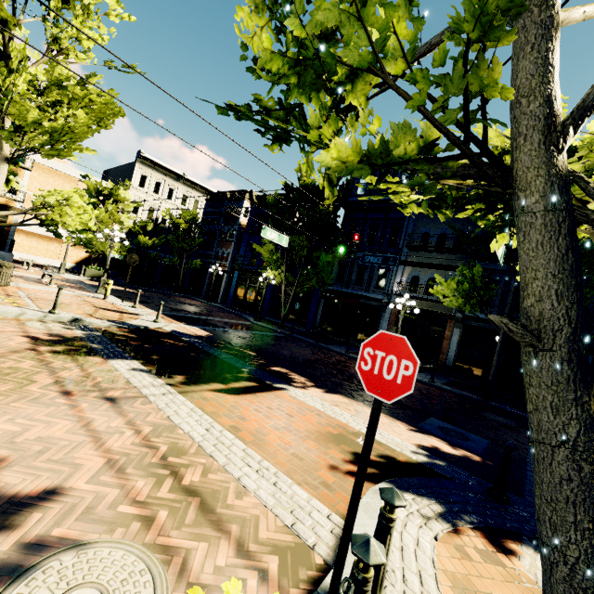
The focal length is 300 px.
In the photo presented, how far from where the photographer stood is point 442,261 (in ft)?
58.5

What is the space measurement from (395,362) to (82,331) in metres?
9.06

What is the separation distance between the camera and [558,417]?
4.00 feet

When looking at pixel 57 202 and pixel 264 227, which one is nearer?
pixel 57 202

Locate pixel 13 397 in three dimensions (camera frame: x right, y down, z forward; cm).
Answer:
(-393, 139, 411)

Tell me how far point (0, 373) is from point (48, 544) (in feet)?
12.5

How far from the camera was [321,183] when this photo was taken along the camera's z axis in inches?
128

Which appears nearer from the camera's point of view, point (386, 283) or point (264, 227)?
point (264, 227)

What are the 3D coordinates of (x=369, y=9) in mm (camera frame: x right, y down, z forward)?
(333, -1311, 1355)

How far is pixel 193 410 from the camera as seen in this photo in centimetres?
503

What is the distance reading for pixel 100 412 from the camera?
4.28 meters

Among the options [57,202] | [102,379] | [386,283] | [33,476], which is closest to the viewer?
[33,476]

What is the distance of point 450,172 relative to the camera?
5.60 ft

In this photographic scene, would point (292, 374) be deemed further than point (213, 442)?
Yes

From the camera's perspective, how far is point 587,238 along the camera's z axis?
10.0 metres

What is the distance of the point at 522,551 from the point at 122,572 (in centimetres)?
422

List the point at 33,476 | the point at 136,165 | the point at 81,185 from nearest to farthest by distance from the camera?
the point at 33,476
the point at 81,185
the point at 136,165

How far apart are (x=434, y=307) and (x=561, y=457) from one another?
17.9 metres

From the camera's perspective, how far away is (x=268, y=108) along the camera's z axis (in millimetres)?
2998

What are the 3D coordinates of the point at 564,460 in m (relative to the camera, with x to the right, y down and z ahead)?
(1.08, 0.66, 1.19)

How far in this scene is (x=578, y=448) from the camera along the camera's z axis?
1.17 metres

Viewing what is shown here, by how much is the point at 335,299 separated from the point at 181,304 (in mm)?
10948

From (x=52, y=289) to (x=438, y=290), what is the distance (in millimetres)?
17418
